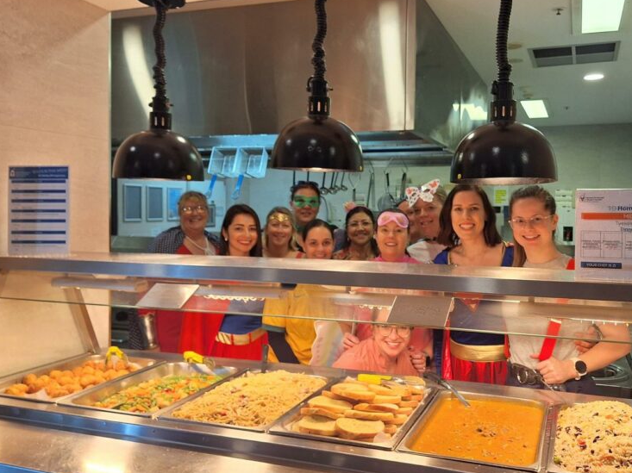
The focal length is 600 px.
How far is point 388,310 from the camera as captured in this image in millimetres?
1527

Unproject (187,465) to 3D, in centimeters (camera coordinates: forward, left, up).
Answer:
(157, 32, -58)

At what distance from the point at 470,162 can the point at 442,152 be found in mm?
2783

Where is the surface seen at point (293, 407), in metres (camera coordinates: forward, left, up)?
(1.84, 0.07, -0.52)

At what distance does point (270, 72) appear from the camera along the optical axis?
11.8ft

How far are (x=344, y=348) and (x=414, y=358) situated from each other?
30 cm

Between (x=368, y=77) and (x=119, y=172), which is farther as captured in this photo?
(x=368, y=77)

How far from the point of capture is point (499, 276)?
1448mm

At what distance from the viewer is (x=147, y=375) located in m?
2.31

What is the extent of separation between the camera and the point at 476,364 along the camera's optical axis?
2578 millimetres

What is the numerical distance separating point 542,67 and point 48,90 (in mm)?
3544

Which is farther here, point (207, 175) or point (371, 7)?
point (207, 175)

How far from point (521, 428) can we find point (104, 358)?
5.32ft

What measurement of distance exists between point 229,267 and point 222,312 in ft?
0.42

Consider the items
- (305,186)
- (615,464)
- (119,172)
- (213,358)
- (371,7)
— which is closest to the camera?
(615,464)

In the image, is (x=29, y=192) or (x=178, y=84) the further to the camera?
(x=178, y=84)

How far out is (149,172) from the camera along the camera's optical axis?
1.87m

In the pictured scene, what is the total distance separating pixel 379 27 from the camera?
327cm

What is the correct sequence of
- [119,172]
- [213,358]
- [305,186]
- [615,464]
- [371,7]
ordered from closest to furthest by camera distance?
[615,464] → [119,172] → [213,358] → [371,7] → [305,186]

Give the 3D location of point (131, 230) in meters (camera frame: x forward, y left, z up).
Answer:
(4.52, 1.35, 0.05)

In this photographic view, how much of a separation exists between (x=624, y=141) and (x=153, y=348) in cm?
560

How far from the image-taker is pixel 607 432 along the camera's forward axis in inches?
60.0

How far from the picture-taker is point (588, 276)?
1388mm
